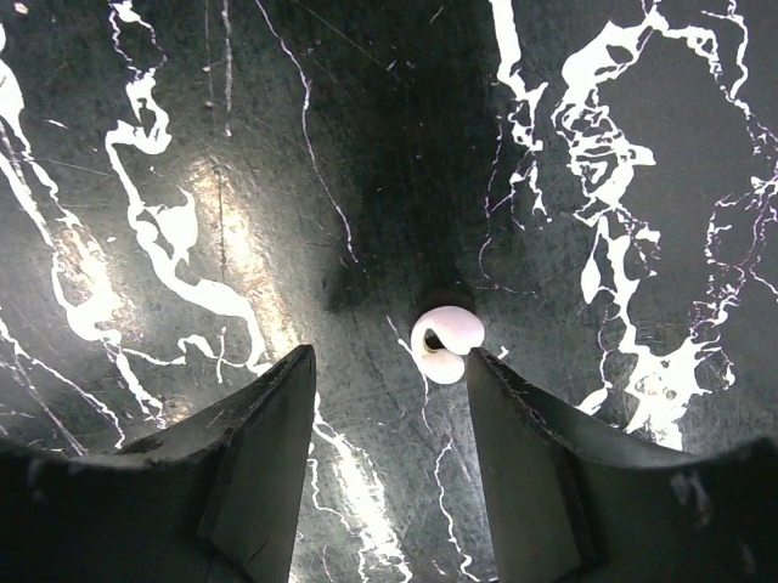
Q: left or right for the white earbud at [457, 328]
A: Pretty sure it's right.
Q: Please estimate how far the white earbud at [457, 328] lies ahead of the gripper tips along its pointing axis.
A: 0.6 inches or so.
